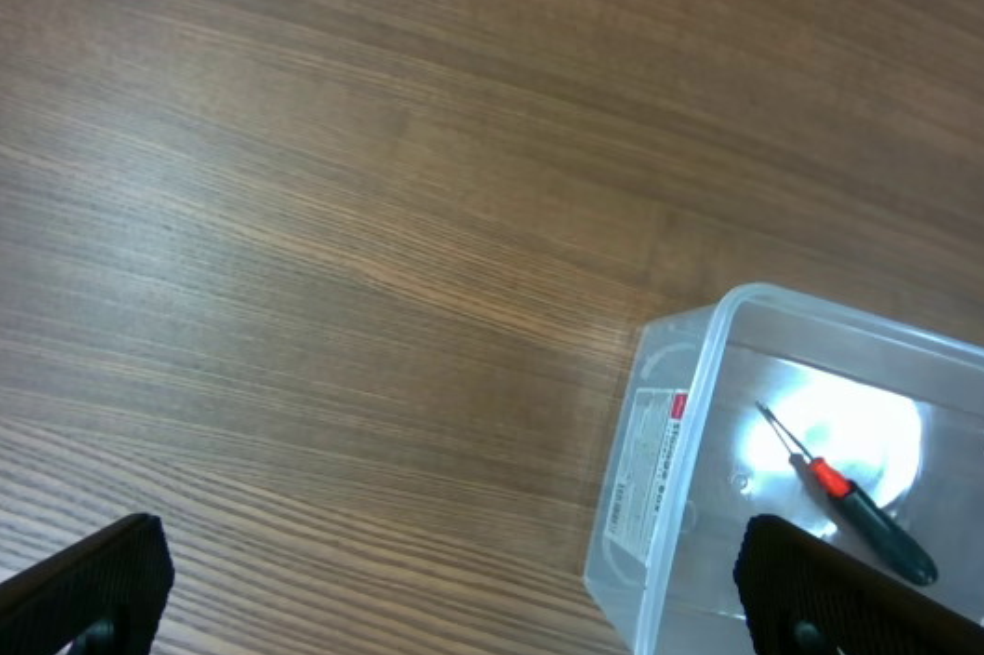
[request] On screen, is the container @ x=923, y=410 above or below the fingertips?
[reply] above
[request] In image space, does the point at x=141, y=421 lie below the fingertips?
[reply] no
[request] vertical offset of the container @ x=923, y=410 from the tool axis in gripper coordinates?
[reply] 5.5 inches down
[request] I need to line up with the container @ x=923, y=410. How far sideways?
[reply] 11.7 inches right
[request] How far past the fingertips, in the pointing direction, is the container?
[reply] 9.9 inches
